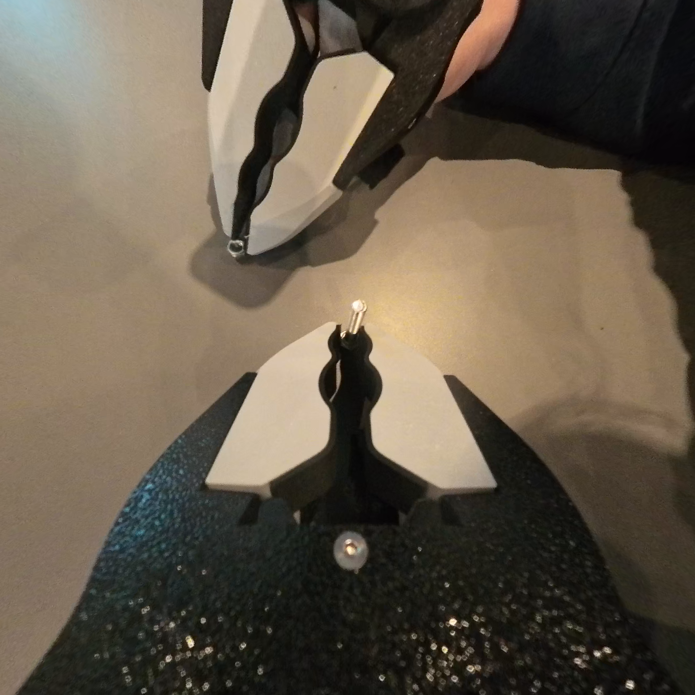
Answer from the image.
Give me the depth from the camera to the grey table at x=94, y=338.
About 136 millimetres from the camera.
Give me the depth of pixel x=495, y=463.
About 68 millimetres from the camera.
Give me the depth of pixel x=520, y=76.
About 177 millimetres from the camera.
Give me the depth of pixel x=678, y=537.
About 135 millimetres from the camera.
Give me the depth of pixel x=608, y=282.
About 170 millimetres from the camera.
